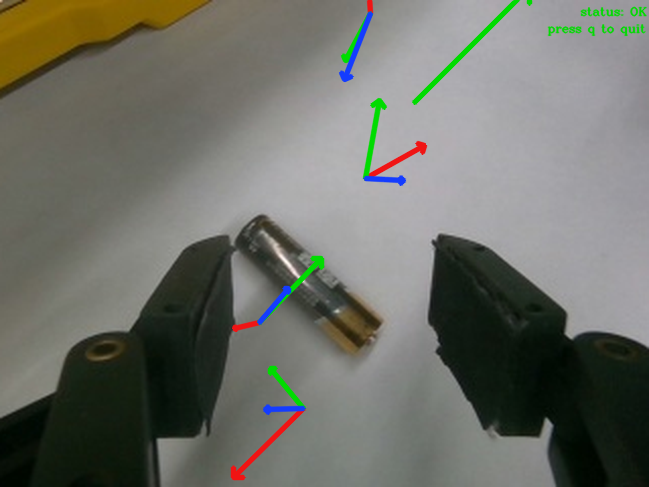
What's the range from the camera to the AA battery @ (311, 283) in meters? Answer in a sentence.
Looking through the camera, the AA battery @ (311, 283) is about 0.13 metres away.

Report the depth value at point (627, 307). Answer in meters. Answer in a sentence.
Seen from the camera, point (627, 307) lies at a depth of 0.16 metres.

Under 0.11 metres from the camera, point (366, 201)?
No

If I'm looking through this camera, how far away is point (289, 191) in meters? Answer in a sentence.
Point (289, 191) is at a depth of 0.15 metres.

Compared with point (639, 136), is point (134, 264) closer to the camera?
Yes

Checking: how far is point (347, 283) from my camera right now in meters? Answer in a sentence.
From the look of it, point (347, 283) is 0.14 metres from the camera.

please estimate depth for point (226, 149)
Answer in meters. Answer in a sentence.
Looking through the camera, point (226, 149) is about 0.15 metres away.

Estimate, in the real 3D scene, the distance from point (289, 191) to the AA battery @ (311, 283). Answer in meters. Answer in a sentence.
Measured in 3D, the distance from point (289, 191) to the AA battery @ (311, 283) is 0.04 metres.

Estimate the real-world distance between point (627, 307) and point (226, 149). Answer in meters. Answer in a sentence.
Point (627, 307) and point (226, 149) sit about 0.15 metres from each other.

